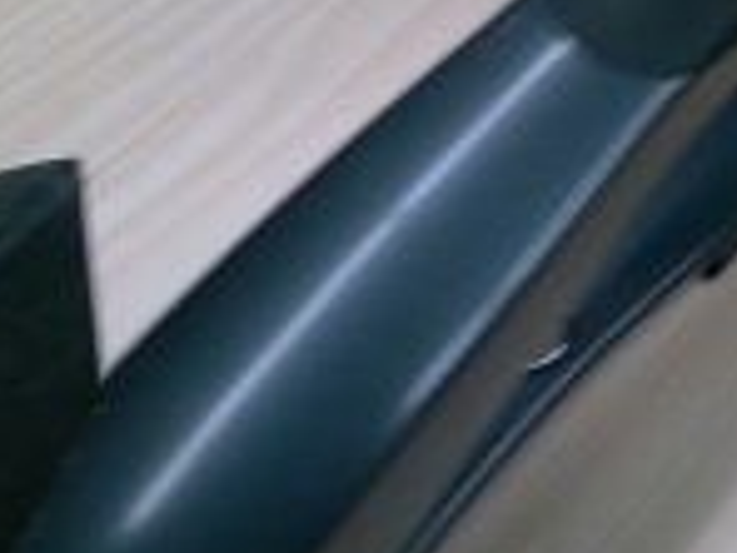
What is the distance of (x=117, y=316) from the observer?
230 millimetres

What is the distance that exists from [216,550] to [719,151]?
154 millimetres

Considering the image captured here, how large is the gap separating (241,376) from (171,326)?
0.014 m

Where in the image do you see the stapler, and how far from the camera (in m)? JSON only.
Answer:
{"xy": [460, 241], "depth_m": 0.140}

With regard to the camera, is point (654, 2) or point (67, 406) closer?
point (67, 406)

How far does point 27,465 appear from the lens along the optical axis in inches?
3.50

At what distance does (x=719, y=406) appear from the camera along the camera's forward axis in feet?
0.725

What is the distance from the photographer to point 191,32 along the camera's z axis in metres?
0.268

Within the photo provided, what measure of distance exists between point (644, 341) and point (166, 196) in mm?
109

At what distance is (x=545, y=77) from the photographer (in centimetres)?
14.7

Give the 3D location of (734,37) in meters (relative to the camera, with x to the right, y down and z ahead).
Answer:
(0.053, -0.035, 0.152)

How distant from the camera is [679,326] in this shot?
0.230 metres

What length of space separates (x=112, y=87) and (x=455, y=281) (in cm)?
14.7

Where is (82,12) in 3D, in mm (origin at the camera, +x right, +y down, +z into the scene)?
(-70, -65, 270)

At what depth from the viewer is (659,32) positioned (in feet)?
0.491

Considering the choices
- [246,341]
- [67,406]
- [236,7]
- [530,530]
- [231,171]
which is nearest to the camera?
[67,406]

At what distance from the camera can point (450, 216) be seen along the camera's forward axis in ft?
0.463

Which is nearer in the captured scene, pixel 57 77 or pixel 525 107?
pixel 525 107
